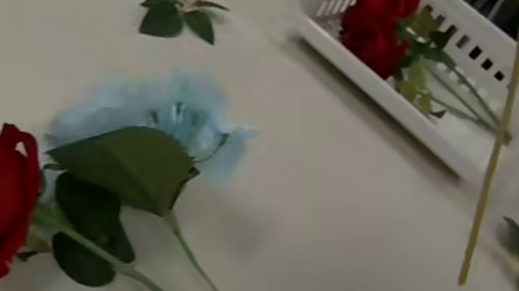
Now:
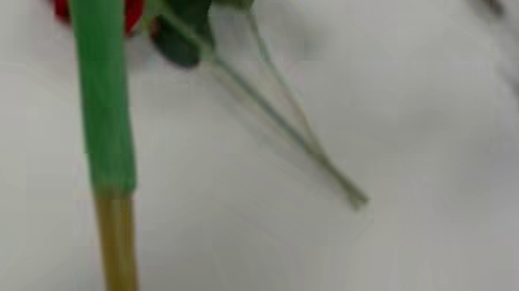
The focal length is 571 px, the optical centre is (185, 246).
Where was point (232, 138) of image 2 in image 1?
out of view
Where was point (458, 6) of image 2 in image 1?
[412, 178]
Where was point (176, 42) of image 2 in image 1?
[84, 258]
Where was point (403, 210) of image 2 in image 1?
out of view
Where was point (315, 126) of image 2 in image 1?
out of view
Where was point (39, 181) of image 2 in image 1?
out of view
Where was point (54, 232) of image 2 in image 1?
out of view
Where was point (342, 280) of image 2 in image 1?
out of view
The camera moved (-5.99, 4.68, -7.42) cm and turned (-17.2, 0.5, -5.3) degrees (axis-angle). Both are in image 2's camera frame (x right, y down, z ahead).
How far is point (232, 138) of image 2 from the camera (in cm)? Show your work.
Same point in image 1: out of view, so can't triangulate
Estimated depth ≈ 45.1 cm
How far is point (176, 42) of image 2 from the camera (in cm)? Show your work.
Same point in image 1: (84, 258)
Lens distortion: small
Without the rotation = (84, 258) rotated by (17.2, -0.5, 5.3) degrees = (82, 72)
Parallax in x = 82 - 176 = -94 px
Pixels from centre = 82 - 185 = -103 px
Depth = (focal length × move right - pixels from centre × move ahead) / parallax = (571 × (-5.99) - (-103) × (-7.42)) / (-94) = (-3420.29 - 764.26) / (-94) = -4184.55 / (-94) = 44.5 cm
